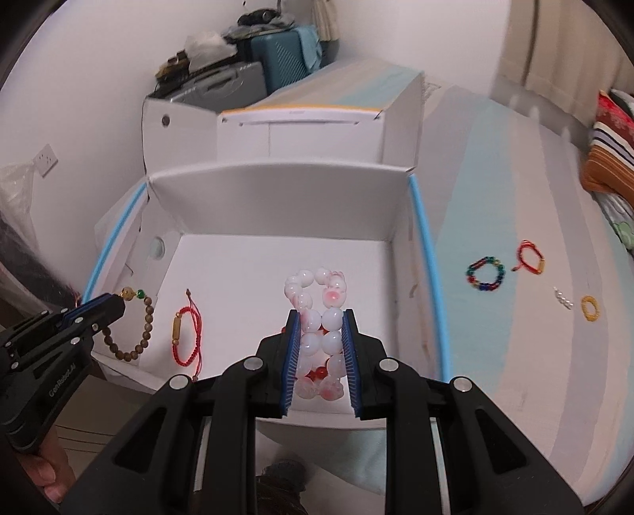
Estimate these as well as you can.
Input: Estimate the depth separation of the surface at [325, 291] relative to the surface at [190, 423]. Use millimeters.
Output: 70
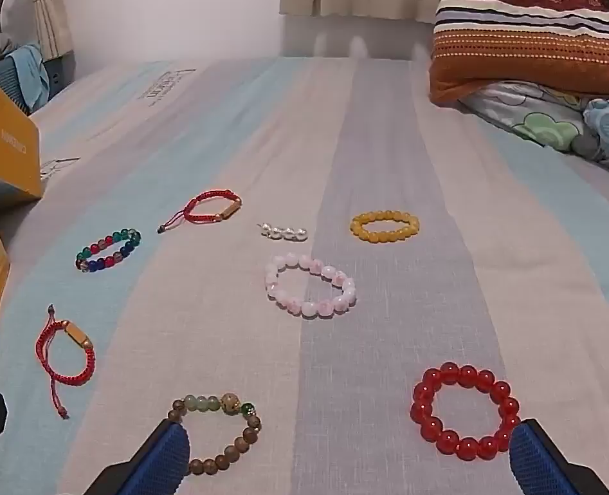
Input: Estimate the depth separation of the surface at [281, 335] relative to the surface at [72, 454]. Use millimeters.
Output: 80
